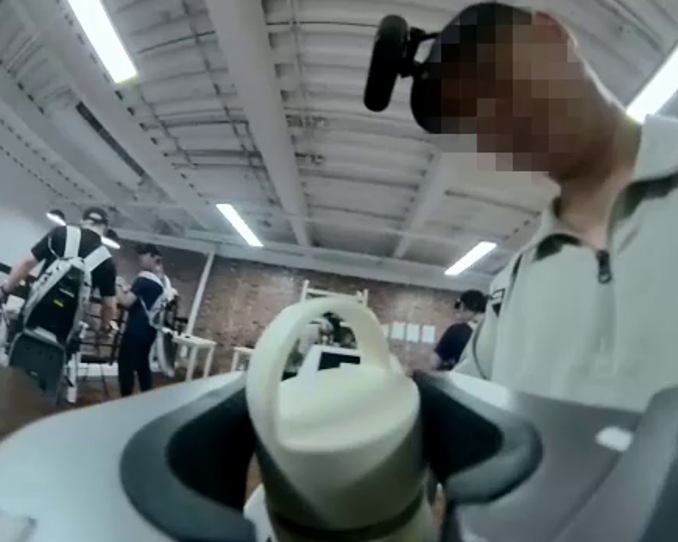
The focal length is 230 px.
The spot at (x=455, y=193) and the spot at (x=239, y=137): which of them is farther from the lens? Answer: spot at (x=455, y=193)
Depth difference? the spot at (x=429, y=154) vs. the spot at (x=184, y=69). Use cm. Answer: 70
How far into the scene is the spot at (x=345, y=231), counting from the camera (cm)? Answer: 375
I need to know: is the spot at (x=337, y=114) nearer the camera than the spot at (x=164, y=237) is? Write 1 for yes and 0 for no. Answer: 1
